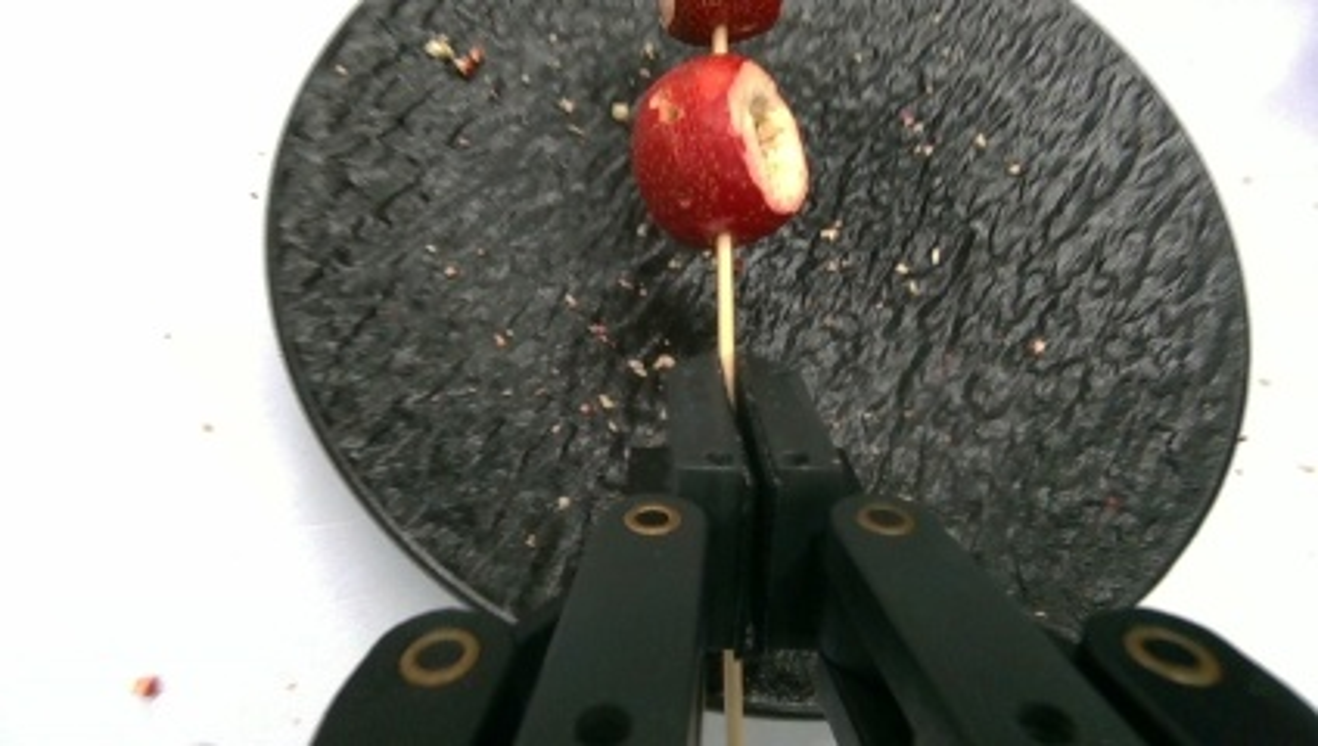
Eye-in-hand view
### What does the red cored fruit at x=716, y=138 measure across in inches?
0.9 inches

### Any idea how far the red cored fruit at x=716, y=138 is from the dark round plate at x=996, y=296 in inches?
3.6 inches

